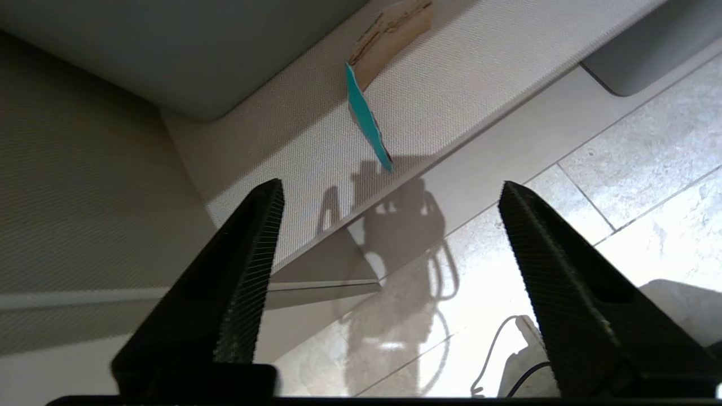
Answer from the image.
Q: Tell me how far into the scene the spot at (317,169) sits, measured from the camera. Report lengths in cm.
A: 23.6 cm
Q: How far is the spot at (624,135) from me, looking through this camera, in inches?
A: 23.0 in
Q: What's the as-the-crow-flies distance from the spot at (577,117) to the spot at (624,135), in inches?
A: 3.4 in
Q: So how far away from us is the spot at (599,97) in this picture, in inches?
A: 22.5 in
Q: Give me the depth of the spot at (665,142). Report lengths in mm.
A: 575 mm
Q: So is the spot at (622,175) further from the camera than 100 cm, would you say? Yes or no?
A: No
